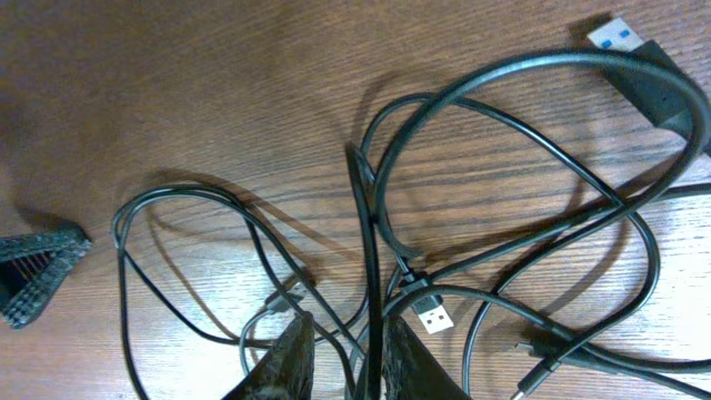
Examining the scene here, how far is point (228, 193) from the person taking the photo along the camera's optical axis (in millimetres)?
198

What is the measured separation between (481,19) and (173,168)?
0.571 ft

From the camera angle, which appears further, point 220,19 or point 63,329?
point 63,329

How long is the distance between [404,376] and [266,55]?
0.151 m

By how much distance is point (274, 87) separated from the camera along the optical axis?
0.170 metres

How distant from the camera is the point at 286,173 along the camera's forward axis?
7.22 inches

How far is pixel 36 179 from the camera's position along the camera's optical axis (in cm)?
24.9

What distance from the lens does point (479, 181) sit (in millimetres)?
154

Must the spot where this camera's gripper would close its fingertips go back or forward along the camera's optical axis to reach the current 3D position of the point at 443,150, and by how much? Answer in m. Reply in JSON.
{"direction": "forward", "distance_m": 0.060}

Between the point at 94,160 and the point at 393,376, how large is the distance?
0.235m

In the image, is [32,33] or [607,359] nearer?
[607,359]

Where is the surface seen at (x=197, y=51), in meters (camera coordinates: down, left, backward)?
(-0.073, 0.077, -0.177)

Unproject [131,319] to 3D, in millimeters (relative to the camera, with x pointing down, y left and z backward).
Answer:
(90, 164, -266)

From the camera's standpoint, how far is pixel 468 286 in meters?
0.172

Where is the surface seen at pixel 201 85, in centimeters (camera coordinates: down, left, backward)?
(-5.8, 7.7, -18.2)

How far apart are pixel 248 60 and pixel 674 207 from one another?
0.187 meters

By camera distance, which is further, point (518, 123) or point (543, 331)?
point (543, 331)

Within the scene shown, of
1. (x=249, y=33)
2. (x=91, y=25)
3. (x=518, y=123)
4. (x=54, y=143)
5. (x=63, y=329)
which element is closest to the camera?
(x=518, y=123)

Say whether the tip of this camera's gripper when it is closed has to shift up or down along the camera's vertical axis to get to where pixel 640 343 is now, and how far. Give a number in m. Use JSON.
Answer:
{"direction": "down", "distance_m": 0.028}

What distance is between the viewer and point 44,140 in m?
0.233

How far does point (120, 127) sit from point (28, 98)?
75 millimetres

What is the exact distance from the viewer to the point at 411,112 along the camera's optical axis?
154 millimetres

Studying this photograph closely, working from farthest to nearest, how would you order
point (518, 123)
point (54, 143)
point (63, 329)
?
point (63, 329), point (54, 143), point (518, 123)

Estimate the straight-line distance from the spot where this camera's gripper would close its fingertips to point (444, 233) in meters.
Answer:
0.086

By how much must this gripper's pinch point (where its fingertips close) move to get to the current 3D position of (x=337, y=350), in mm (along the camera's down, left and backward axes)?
(51, 8, -108)

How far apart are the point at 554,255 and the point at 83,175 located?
276 millimetres

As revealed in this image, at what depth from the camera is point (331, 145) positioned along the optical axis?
0.170 m
